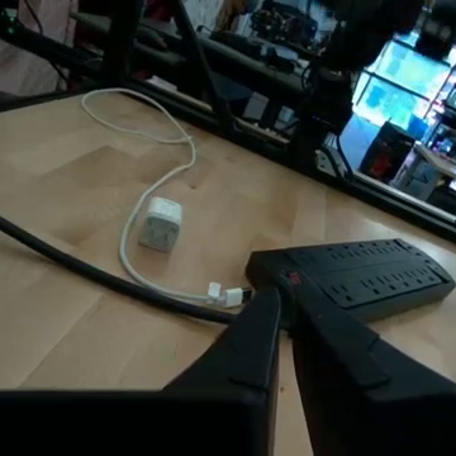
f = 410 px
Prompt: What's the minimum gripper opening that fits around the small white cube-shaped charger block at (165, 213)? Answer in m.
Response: 0.029 m

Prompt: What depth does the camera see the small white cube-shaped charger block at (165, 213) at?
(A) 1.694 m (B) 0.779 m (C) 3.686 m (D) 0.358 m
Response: (D) 0.358 m

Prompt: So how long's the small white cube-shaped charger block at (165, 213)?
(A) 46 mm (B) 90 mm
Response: (A) 46 mm

